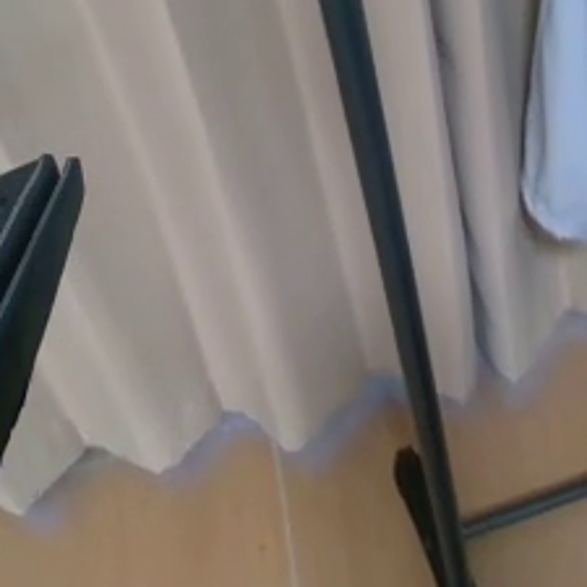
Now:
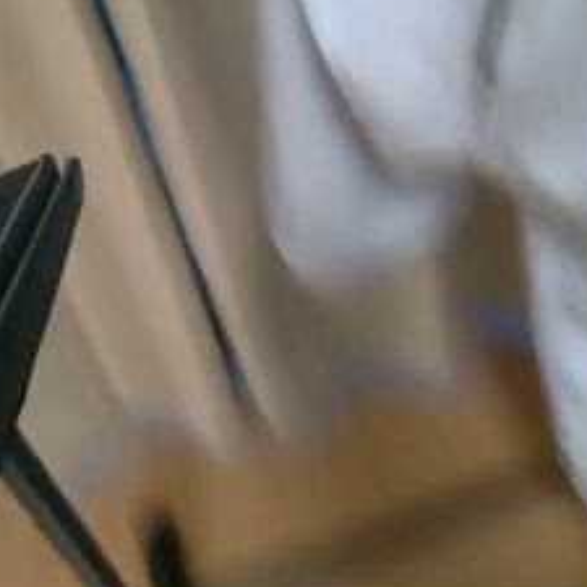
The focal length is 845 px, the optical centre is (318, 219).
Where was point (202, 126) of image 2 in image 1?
[489, 96]
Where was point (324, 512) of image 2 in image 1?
[565, 459]
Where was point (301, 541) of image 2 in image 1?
[548, 484]
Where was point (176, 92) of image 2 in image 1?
[473, 66]
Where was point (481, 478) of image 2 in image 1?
out of view
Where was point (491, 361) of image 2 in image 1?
out of view
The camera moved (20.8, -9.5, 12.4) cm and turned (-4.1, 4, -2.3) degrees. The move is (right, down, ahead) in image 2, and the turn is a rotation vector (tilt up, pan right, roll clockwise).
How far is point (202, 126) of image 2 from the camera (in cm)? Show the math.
Same point in image 1: (489, 96)
Lens distortion: small
Without the rotation = (489, 96) rotated by (4.1, -4, 2.3) degrees = (436, 41)
Parallax in x = 436 - 202 = 234 px
Pixels from centre = 436 - 318 = 118 px
Depth = (focal length * move right - pixels from centre * move ahead) / parallax = (845 * 20.8 - 118 * 12.4) / 234 = (17576 - 1463.2) / 234 = 16112.8 / 234 = 68.9 cm
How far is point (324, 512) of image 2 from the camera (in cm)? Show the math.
Same point in image 1: (565, 459)
Lens distortion: small
Without the rotation = (565, 459) rotated by (4.1, -4, 2.3) degrees = (490, 399)
Parallax in x = 490 - 324 = 166 px
Pixels from centre = 490 - 318 = 172 px
Depth = (focal length * move right - pixels from centre * move ahead) / parallax = (845 * 20.8 - 172 * 12.4) / 166 = (17576 - 2132.8) / 166 = 15443.2 / 166 = 93.0 cm
